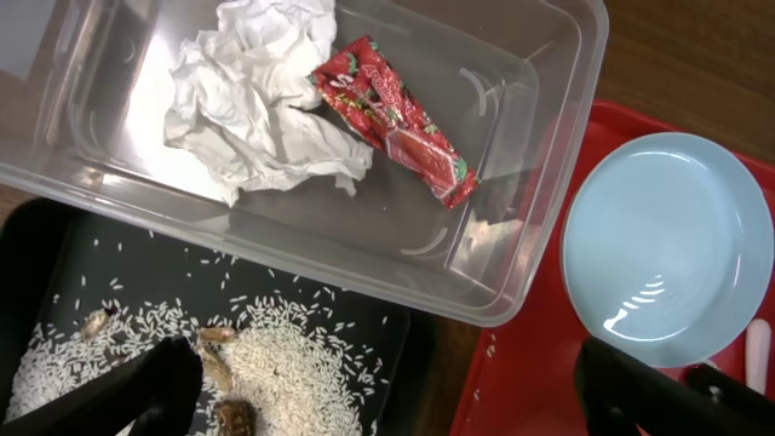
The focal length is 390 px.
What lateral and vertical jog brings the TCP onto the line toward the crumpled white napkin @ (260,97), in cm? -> Left 7.8 centimeters, up 3.3 centimeters.
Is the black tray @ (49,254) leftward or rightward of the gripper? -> Left.
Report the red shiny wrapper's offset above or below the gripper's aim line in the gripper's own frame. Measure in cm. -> Up 1.6 centimeters.
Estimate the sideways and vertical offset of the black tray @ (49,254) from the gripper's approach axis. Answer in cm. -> Left 22.4 centimeters, down 6.2 centimeters.
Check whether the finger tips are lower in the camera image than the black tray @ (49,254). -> Yes.
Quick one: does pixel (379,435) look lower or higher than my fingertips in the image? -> Lower.
